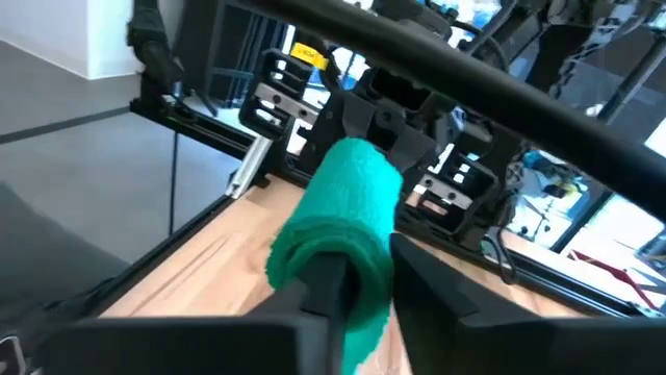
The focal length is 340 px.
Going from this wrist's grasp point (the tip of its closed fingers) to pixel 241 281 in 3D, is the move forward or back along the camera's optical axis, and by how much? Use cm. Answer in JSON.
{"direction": "forward", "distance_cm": 25.9}

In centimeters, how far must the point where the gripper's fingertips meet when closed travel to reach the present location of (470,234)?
49.2

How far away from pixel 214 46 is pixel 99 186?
135.5 cm

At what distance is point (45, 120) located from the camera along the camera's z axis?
5.613 feet

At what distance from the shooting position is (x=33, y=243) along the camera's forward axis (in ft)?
1.28

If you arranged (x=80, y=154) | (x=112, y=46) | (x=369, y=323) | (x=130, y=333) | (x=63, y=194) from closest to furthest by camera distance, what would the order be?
(x=130, y=333), (x=369, y=323), (x=63, y=194), (x=80, y=154), (x=112, y=46)

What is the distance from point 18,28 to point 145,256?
9.376 feet

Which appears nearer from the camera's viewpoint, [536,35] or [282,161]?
[536,35]

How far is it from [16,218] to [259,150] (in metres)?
0.31

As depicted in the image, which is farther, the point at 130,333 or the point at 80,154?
the point at 80,154

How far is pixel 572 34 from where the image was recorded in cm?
39.2

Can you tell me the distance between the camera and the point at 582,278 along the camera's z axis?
628 mm

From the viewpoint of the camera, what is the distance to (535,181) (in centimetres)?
264.5

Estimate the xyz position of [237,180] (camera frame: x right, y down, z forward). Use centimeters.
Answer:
(-15.1, -1.2, 50.2)

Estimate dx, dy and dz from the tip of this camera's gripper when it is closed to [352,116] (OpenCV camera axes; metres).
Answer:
(-0.002, -0.065, 0.109)

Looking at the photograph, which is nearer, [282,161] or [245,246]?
[245,246]

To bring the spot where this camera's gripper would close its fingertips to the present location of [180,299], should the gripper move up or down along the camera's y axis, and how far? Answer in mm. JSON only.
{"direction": "down", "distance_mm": 89}

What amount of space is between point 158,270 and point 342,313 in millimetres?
329

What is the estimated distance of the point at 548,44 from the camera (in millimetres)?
411

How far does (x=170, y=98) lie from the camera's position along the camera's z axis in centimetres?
60.1

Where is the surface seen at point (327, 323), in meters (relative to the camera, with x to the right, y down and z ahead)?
(-0.002, 0.024, 0.059)

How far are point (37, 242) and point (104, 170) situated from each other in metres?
1.39

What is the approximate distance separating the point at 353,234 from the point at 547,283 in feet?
1.99

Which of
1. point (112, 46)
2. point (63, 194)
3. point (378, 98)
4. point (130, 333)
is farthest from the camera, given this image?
point (112, 46)

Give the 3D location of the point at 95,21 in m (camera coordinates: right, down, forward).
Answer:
(-1.526, -1.043, 2.082)

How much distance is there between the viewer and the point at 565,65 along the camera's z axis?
41.2 cm

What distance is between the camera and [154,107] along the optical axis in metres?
0.59
